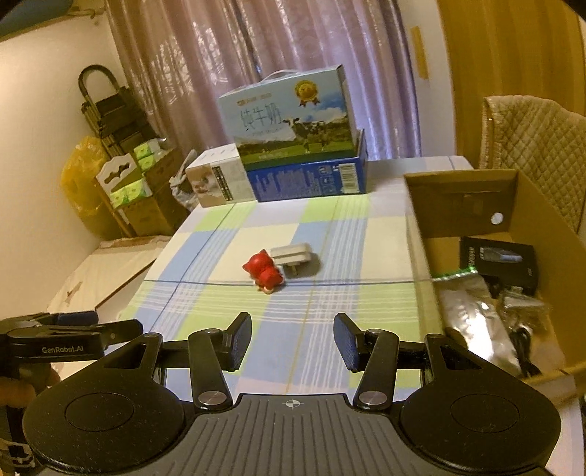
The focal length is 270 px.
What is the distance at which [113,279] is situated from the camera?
1.12 m

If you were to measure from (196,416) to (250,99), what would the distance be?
586mm

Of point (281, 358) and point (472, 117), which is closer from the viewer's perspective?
point (281, 358)

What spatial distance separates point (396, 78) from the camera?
1116mm

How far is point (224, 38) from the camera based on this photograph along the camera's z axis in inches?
46.57

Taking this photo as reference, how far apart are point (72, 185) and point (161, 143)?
1.995 feet

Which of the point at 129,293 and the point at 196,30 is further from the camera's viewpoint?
the point at 196,30

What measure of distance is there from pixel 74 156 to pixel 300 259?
1.60 metres

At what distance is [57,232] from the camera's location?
1.22 m

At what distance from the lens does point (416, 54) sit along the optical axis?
29.54 inches

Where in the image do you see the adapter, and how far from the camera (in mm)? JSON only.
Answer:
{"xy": [293, 256], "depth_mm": 430}

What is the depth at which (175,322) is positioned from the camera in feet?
1.46

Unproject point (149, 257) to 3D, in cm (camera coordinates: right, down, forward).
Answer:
(-66.6, 2.1, 116.7)

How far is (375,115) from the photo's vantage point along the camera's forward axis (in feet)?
4.30

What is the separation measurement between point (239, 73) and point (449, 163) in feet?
4.30

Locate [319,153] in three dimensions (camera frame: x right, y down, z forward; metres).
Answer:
(0.061, -0.215, 0.559)

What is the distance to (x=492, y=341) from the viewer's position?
0.21 metres

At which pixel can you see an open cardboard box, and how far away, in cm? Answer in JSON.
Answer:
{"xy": [457, 205], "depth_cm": 37.7}

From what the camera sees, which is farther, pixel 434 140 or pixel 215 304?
pixel 434 140
